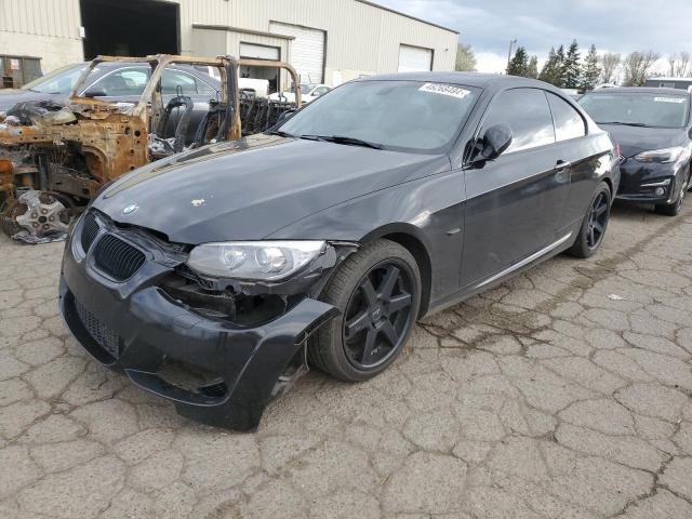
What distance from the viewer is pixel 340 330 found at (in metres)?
2.46

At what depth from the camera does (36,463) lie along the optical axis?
215 cm

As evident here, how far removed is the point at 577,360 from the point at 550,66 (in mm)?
73117

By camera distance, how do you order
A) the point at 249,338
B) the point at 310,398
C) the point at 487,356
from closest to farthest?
the point at 249,338, the point at 310,398, the point at 487,356

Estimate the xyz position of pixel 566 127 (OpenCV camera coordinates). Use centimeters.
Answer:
(166, -100, 416)

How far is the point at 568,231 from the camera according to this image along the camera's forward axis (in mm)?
4312

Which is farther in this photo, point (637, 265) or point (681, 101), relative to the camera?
point (681, 101)

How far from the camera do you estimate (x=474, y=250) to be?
3.12m

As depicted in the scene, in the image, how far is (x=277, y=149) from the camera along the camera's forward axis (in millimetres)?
3150

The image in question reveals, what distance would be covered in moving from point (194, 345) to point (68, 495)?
0.68 m

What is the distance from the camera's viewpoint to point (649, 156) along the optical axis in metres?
6.48

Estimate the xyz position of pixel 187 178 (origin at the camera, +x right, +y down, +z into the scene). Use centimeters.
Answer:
(-78, -40, 270)

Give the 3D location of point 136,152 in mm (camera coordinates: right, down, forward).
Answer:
(-1934, -984, 5082)

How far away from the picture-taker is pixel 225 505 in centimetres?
199

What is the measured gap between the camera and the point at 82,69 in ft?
26.0

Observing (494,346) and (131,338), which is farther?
(494,346)

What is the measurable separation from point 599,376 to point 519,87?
194 cm

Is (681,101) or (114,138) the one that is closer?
(114,138)

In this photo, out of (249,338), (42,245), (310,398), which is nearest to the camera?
(249,338)

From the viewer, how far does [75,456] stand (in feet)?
7.20

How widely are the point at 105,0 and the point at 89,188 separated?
2204cm

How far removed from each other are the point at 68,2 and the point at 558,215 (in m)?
20.2

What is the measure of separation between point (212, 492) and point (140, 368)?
60cm
